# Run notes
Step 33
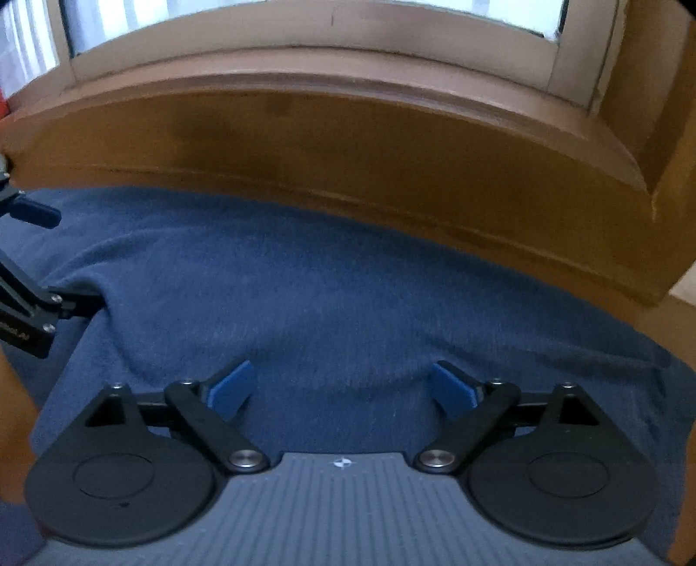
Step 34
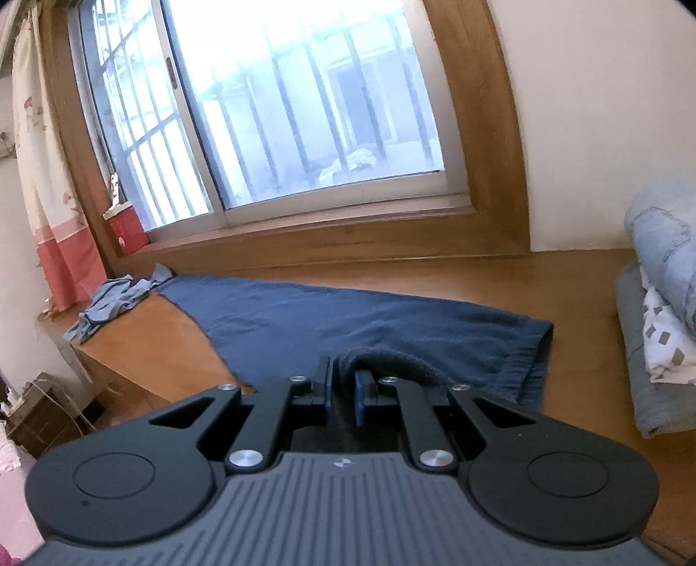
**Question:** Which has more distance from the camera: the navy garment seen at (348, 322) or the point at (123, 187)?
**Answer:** The point at (123, 187)

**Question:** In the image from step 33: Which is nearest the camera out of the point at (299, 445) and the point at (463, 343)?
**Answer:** The point at (299, 445)

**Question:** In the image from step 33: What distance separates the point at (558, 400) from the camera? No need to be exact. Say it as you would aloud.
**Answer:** Seven centimetres

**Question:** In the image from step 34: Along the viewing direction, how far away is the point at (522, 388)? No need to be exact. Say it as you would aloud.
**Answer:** Twenty-seven centimetres

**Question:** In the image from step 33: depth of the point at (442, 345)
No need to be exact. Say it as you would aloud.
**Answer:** Fifteen centimetres

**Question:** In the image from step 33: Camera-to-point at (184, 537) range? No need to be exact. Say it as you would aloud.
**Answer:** Three centimetres

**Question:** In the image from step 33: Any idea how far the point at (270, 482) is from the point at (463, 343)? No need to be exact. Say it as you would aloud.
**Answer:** Twelve centimetres

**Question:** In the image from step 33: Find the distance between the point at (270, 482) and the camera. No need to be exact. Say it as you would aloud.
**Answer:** Five centimetres

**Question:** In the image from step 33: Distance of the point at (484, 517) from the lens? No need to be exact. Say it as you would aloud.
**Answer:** Four centimetres

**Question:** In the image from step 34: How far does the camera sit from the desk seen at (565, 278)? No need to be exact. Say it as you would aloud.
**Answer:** Forty centimetres

